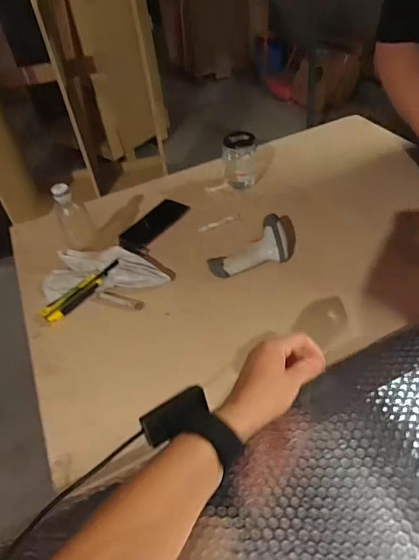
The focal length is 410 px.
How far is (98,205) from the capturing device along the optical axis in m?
1.002

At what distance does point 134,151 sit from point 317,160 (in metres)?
1.809

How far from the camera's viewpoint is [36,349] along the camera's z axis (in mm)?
712

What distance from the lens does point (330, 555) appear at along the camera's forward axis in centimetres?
39.0

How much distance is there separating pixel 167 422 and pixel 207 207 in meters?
0.630

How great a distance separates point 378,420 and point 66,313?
54.6cm

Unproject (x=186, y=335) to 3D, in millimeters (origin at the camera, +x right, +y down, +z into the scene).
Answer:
(-40, 99, 731)

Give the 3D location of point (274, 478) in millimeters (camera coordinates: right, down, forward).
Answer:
(70, 215, 447)

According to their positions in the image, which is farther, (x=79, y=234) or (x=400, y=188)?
(x=400, y=188)

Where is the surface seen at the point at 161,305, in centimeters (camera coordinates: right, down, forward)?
(-8.8, 4.6, 75.2)

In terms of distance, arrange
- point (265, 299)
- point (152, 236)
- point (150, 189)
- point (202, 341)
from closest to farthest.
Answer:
point (202, 341), point (265, 299), point (152, 236), point (150, 189)

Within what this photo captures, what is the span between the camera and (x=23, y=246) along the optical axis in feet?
3.066

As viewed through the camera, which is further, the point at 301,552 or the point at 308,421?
the point at 308,421

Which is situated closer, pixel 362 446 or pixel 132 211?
pixel 362 446

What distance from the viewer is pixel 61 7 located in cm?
207.7

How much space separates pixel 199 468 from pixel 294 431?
6.83 inches

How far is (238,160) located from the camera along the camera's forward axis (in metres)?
0.944

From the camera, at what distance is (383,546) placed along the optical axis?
1.276 ft

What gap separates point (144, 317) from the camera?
2.413 ft

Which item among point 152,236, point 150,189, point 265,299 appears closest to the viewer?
point 265,299

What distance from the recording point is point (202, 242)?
0.870m

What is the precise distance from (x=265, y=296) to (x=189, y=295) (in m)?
0.155

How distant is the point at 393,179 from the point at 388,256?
1.151 feet
